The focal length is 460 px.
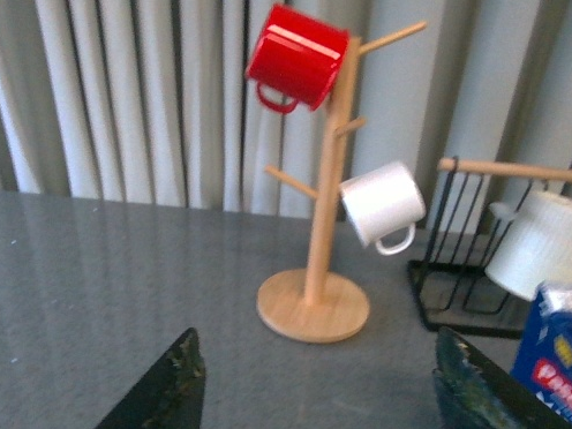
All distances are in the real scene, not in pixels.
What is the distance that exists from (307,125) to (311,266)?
24.1 centimetres

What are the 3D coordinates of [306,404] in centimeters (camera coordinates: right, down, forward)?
(1.7, 16.4, 39.0)

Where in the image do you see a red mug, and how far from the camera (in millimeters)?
(294, 55), 358 millimeters

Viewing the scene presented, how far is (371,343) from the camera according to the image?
470 mm

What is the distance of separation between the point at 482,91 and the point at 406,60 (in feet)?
0.37

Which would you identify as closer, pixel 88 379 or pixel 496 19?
pixel 88 379

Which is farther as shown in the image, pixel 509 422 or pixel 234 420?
pixel 234 420

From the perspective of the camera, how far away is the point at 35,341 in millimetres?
432

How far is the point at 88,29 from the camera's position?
1.985ft

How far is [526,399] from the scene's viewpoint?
74mm

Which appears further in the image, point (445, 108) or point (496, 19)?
point (445, 108)

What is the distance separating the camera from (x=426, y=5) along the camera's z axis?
0.57 m

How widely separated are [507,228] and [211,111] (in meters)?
0.41

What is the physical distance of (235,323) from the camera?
1.580 feet

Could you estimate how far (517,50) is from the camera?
0.59 m

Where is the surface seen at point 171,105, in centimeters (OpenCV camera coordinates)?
(-16.2, -15.3, 65.0)

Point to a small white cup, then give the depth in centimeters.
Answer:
(384, 205), 43.1 centimeters

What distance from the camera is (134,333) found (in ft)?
1.49

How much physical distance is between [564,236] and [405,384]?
201 millimetres
